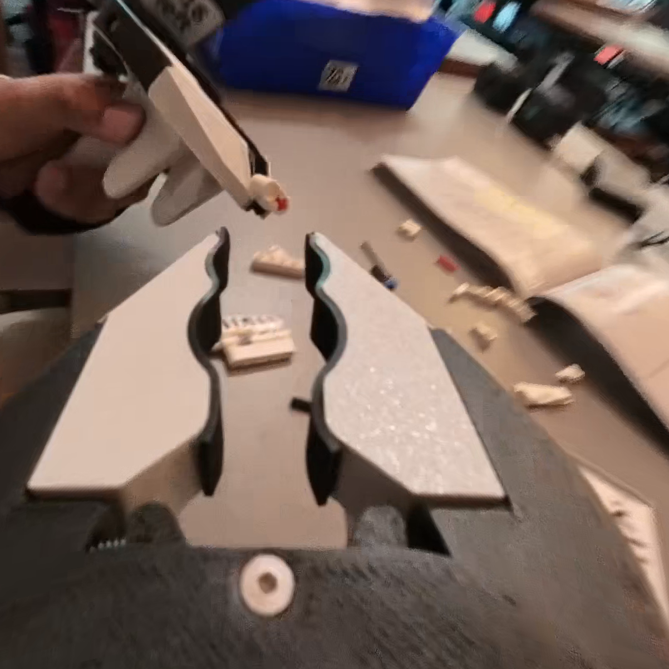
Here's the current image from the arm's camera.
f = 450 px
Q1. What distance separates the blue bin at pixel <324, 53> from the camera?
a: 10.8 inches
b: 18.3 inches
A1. b

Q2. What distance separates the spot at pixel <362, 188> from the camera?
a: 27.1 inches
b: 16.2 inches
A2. b

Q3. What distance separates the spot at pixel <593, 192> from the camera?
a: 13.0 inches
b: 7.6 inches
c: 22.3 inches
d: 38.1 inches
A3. c

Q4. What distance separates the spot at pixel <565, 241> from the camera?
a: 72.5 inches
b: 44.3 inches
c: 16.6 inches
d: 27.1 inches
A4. c

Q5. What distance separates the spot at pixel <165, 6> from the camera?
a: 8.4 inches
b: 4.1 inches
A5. a

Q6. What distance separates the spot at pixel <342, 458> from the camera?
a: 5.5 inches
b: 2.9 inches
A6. b

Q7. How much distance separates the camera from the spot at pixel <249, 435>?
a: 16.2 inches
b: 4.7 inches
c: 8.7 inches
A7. c

